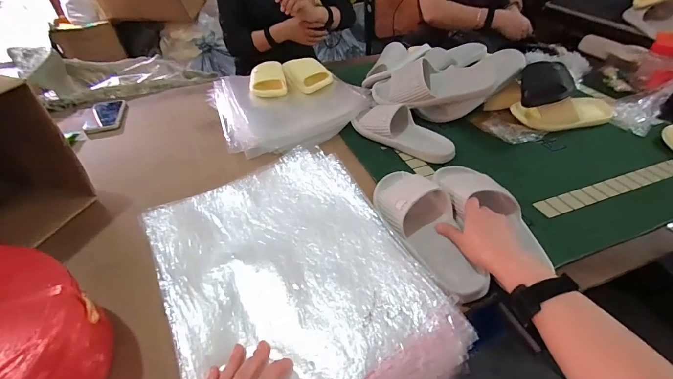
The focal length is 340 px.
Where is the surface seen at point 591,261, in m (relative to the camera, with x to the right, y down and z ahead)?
(0.413, 0.117, 0.550)

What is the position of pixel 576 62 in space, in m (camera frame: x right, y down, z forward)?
(0.831, -0.440, 1.173)

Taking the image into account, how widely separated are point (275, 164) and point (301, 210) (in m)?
0.114

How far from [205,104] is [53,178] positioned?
45.5 cm

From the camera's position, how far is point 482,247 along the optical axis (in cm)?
48.3

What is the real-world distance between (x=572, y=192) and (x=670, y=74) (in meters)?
0.704

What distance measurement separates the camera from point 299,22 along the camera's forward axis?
3.679 feet

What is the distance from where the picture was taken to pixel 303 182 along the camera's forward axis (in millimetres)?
609

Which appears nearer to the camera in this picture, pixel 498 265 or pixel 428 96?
pixel 498 265

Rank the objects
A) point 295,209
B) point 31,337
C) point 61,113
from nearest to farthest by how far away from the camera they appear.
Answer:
point 31,337 < point 295,209 < point 61,113

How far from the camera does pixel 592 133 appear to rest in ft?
2.846

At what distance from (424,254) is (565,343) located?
0.714 ft

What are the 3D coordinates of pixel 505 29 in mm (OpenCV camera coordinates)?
(629, -594, 1260)

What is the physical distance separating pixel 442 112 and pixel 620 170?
1.352ft

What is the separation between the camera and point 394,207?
0.585m

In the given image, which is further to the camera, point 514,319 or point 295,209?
point 295,209

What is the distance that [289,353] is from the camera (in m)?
0.421

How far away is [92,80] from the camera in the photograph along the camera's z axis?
1391mm

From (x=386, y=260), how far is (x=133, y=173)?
58.8 centimetres

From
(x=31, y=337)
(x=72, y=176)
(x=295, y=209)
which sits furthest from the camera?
(x=72, y=176)

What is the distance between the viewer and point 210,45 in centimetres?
250.0

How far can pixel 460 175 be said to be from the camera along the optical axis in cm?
65.2
